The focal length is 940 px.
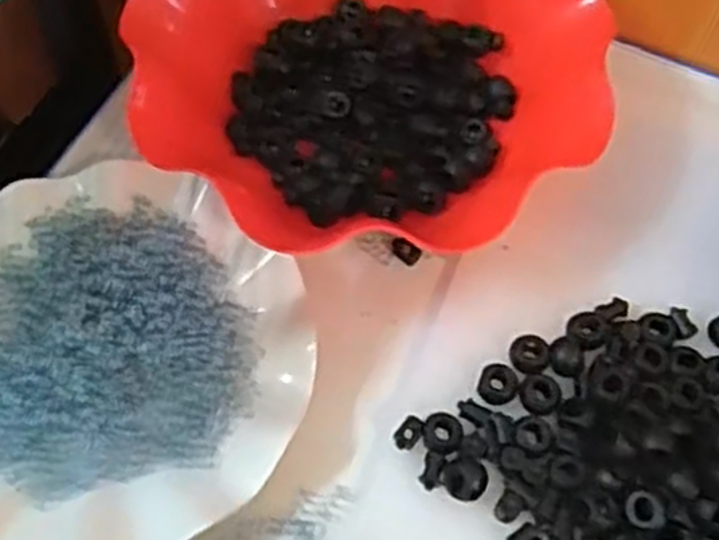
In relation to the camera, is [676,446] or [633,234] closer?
[676,446]

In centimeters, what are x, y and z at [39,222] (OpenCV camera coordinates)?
(-15.2, -2.3, 43.7)

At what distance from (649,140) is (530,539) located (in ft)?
0.674

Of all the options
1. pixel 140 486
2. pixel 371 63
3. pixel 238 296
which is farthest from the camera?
pixel 371 63

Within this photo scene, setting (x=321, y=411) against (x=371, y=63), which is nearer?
(x=321, y=411)

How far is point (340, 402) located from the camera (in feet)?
1.381

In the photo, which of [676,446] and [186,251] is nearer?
[676,446]

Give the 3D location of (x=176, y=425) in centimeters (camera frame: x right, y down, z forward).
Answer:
(-7.8, 6.6, 39.8)

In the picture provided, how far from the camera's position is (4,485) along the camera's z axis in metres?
0.384

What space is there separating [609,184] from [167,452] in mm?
242

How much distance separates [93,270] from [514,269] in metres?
0.194

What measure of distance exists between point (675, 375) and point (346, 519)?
0.154 metres

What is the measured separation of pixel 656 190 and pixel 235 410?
22.7 cm

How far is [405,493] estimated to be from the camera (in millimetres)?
392

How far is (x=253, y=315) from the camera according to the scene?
1.390 ft

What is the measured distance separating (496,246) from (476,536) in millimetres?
136

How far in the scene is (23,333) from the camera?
1.372ft

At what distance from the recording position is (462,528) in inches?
15.17

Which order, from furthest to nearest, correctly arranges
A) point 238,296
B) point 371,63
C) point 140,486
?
point 371,63
point 238,296
point 140,486

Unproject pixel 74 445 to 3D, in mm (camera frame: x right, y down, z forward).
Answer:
(-121, 74, 393)

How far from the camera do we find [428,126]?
46.1 cm

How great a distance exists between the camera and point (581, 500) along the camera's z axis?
15.29 inches

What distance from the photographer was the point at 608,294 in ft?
1.435
